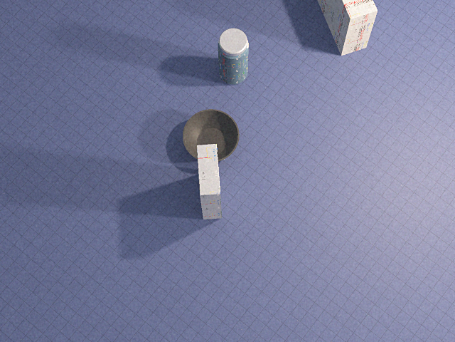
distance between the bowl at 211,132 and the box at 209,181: 0.23 m.
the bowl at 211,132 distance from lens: 1.86 m.
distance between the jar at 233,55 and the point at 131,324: 0.57 m.
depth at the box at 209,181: 1.65 m.
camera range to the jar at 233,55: 1.76 m.
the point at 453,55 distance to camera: 1.91 m.
